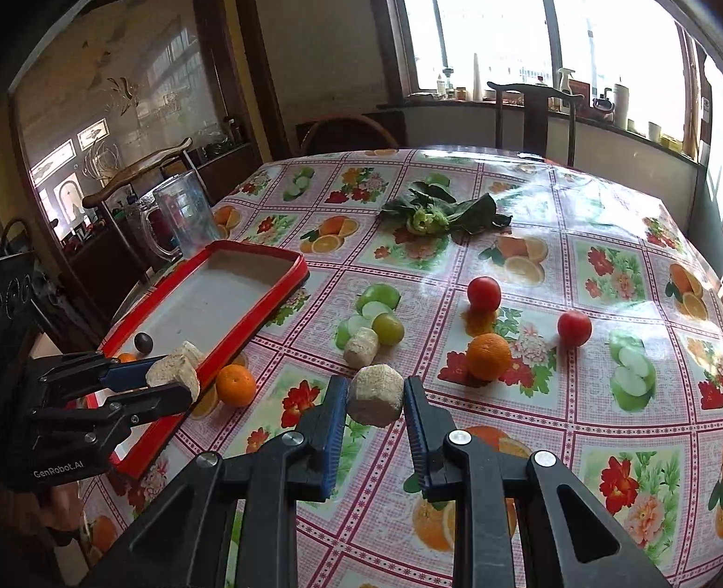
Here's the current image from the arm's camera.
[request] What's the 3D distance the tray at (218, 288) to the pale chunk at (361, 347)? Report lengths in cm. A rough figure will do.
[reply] about 24 centimetres
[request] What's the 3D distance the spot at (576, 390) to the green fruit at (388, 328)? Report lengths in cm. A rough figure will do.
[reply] about 16 centimetres
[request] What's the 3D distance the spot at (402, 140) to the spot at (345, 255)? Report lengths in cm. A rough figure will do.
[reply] about 147 centimetres
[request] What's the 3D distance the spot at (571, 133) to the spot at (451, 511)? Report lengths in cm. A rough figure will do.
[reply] about 146 centimetres
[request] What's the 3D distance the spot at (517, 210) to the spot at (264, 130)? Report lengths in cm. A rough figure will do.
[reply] about 181 centimetres
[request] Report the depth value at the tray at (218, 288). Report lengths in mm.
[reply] about 353 millimetres
